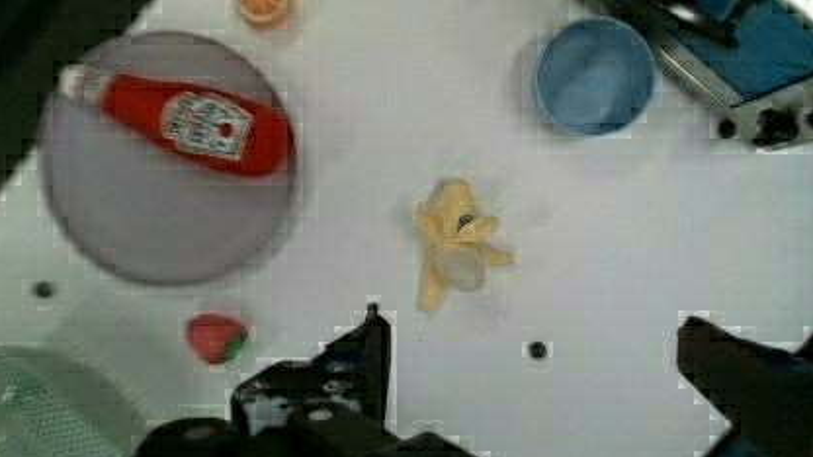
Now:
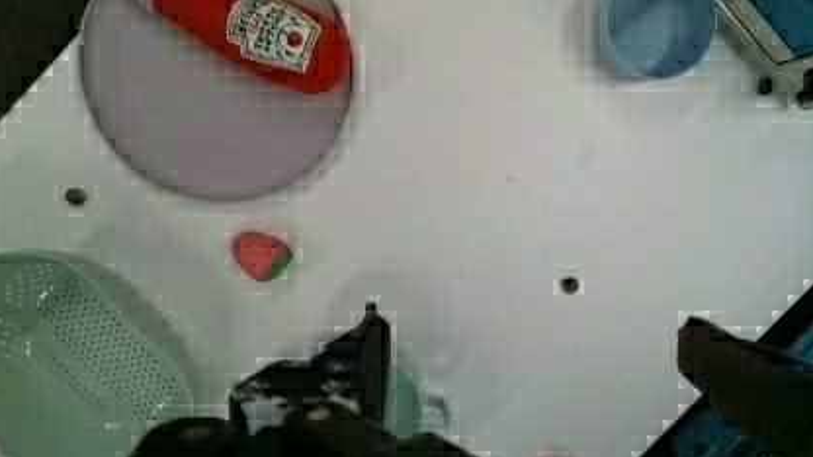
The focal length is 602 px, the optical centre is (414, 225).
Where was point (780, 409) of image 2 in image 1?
on the gripper
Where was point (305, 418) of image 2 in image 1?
on the gripper
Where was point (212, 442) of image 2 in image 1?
on the gripper
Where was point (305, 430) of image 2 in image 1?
on the gripper
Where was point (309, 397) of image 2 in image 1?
on the gripper
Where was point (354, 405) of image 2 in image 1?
on the gripper
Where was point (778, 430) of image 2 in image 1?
on the gripper
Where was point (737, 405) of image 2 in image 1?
on the gripper
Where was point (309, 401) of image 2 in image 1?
on the gripper
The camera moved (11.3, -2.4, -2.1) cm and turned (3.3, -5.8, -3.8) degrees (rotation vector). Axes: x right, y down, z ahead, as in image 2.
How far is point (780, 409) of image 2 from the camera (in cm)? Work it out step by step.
Same point in image 1: it moves with the camera, so can't triangulate
Estimated depth ≈ 12.3 cm
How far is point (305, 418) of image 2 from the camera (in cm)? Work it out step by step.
Same point in image 1: it moves with the camera, so can't triangulate
Estimated depth ≈ 10.1 cm
